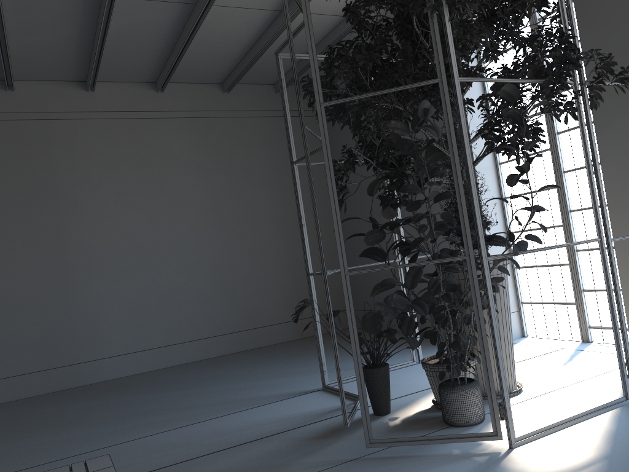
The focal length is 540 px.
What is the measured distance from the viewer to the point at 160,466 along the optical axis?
3826 mm

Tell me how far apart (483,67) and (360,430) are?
284 cm

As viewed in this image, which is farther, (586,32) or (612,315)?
(586,32)

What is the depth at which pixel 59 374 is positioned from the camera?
7442 mm

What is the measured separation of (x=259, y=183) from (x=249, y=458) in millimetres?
5819

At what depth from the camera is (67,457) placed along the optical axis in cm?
434

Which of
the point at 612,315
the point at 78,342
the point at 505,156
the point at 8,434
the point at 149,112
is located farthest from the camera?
the point at 149,112

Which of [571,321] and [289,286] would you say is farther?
[289,286]

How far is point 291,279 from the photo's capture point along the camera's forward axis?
909cm

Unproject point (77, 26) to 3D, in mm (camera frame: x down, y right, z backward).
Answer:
(-2419, -2737, -6281)

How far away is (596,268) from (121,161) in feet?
21.1

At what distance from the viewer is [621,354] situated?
12.3ft

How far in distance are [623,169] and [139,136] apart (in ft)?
21.2

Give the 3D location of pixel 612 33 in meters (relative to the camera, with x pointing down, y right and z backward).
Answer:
(-1.70, 2.51, -4.58)

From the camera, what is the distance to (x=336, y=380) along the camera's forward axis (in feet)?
18.0

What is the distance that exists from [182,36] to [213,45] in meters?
0.62

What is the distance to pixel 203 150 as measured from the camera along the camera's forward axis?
8.64 m

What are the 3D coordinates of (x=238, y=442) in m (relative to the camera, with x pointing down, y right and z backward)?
(1.55, -0.57, -4.10)

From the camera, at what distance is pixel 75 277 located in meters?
7.65

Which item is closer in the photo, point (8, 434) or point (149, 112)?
point (8, 434)

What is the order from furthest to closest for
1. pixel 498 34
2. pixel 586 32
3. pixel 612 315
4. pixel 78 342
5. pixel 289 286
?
pixel 289 286, pixel 78 342, pixel 586 32, pixel 498 34, pixel 612 315

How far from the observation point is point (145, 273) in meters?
8.07

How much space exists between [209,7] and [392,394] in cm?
450
